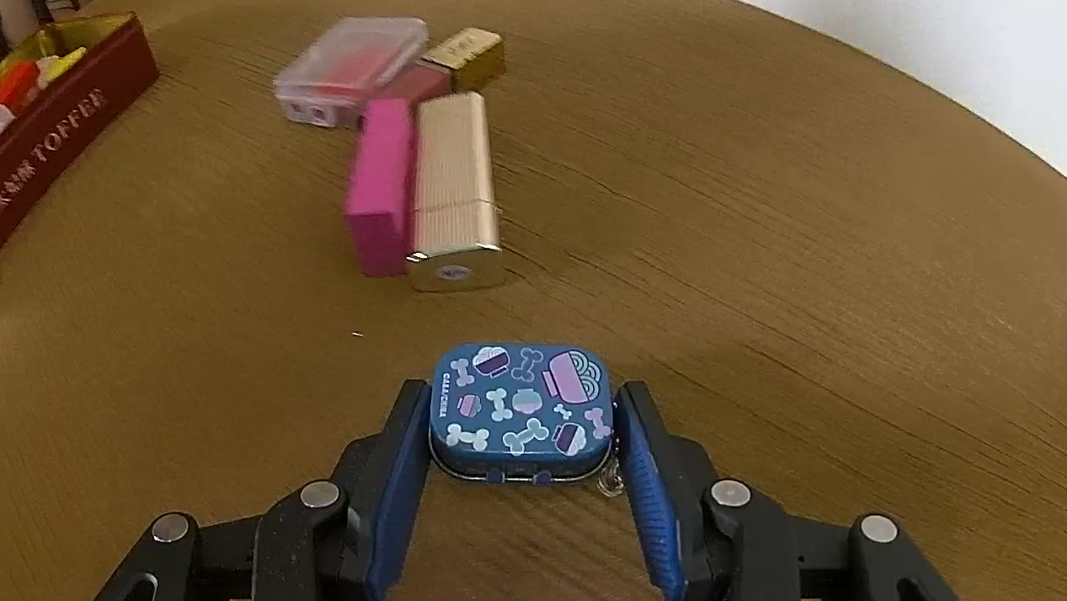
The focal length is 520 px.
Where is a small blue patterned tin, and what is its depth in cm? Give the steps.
Position in the image: (520, 413)
Edges: (428, 414), (613, 414)
Apparent size = 613 − 428 = 185 px
Actual size ≈ 3.7 cm
Distance from the camera = focal length × actual size / apparent size = 520 × 3.7 / 185 = 10.4 cm
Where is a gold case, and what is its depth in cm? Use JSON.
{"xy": [450, 193], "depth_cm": 16.5}
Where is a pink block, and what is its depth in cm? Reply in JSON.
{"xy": [381, 185], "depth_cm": 15.5}
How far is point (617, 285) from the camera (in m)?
0.163
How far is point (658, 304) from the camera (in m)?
0.158
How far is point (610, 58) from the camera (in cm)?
24.6
